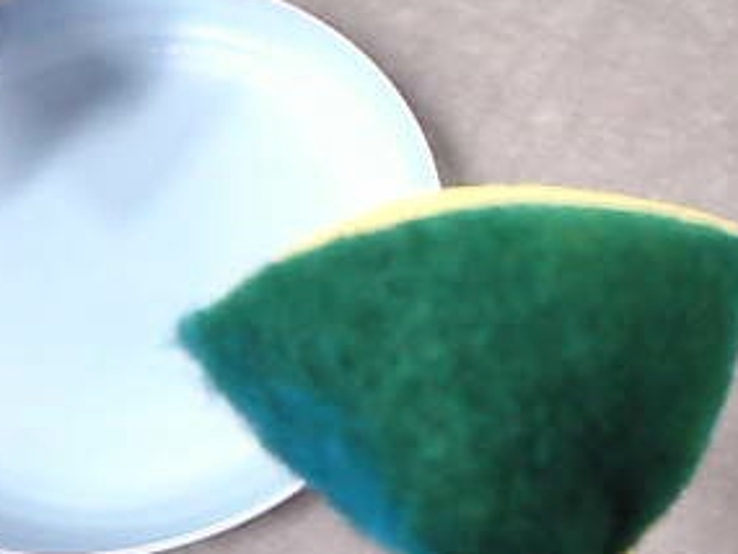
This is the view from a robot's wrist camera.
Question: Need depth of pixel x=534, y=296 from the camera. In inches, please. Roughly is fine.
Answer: 4 inches

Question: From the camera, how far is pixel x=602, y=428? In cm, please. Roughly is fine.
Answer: 10 centimetres

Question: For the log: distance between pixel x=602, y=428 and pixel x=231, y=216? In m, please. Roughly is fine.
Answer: 0.30 metres

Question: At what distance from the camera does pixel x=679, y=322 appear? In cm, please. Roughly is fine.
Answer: 11 centimetres

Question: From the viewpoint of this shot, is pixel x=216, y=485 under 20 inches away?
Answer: yes

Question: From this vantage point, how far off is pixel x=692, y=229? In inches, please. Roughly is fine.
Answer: 4 inches

